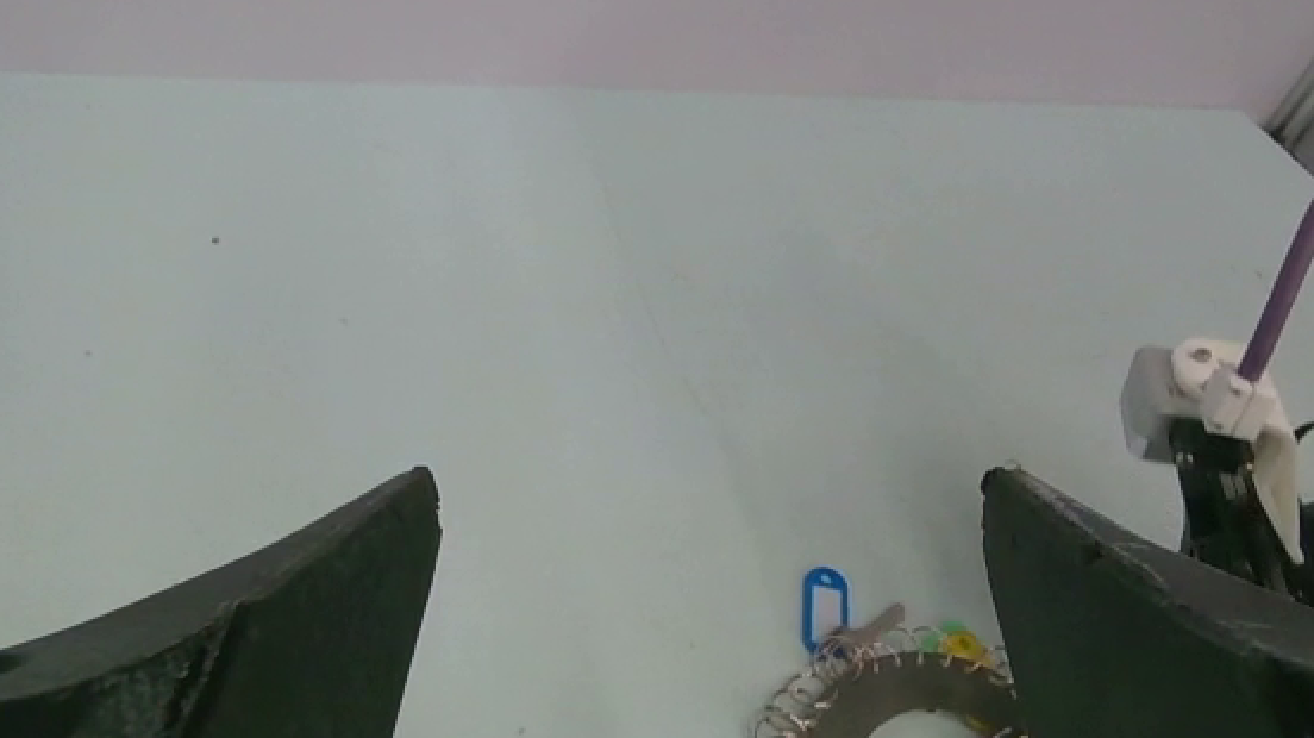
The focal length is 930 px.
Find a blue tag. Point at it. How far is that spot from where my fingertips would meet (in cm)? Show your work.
Where the fingertips would meet: pixel (706, 496), depth ≈ 14.9 cm
Blue tag: pixel (829, 598), depth ≈ 44.5 cm
Forward = object depth - fingertip depth = 44.5 - 14.9 = 29.6 cm
Right of the fingertips ≈ 5.5 cm
Down from the fingertips ≈ 8.4 cm
Total distance = sqrt(forward^2 + right^2 + down^2) = sqrt(29.6^2 + 5.5^2 + 8.4^2) = 31.3 cm
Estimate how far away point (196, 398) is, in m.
0.442
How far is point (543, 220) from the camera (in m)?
0.588
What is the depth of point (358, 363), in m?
0.478
